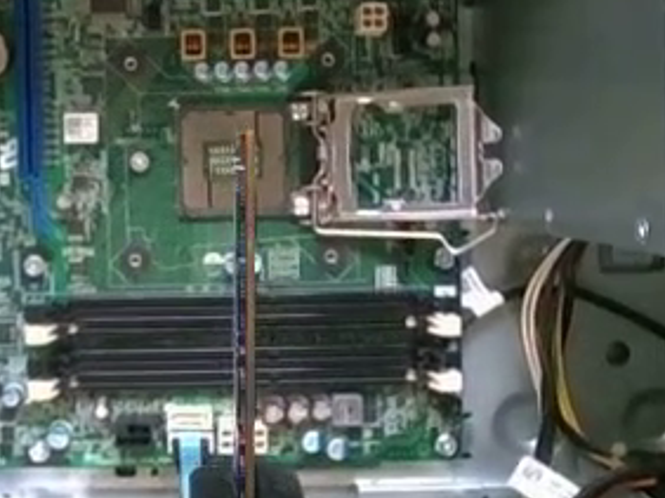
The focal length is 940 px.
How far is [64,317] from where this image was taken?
343 mm

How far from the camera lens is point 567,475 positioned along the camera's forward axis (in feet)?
1.265

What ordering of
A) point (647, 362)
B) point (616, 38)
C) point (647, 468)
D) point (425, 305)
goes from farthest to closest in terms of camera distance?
point (647, 362) → point (425, 305) → point (647, 468) → point (616, 38)

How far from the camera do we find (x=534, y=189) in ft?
1.040

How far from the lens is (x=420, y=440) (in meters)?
0.375

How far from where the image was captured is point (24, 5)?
33.7cm

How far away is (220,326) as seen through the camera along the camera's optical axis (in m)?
0.355

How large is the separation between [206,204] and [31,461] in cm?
12.2

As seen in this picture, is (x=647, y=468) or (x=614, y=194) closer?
(x=614, y=194)

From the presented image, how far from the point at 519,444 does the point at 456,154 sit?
0.398 feet

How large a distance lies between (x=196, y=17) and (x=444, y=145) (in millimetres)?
106

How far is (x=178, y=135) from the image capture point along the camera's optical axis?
13.80 inches

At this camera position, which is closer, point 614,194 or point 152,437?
point 614,194

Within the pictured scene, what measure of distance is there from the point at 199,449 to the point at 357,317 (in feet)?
0.254

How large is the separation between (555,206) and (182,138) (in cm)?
13.8

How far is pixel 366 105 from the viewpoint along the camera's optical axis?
35.9cm

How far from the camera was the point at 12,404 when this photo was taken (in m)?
0.344

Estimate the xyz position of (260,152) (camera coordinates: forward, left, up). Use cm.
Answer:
(35.3, 2.8, 3.7)

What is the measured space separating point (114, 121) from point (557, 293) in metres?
0.182

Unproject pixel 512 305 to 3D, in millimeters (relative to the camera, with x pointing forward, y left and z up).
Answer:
(384, -69, -22)

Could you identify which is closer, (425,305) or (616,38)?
(616,38)

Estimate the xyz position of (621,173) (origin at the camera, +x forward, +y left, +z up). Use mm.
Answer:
(253, -73, 20)

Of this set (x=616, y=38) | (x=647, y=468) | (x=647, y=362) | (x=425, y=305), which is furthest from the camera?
(x=647, y=362)
